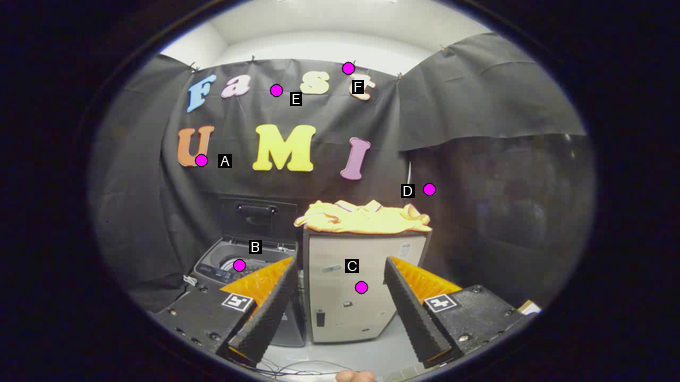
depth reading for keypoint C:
0.468 meters
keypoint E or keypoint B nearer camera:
keypoint B
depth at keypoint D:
0.879 meters
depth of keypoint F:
0.934 meters
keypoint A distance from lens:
0.811 meters
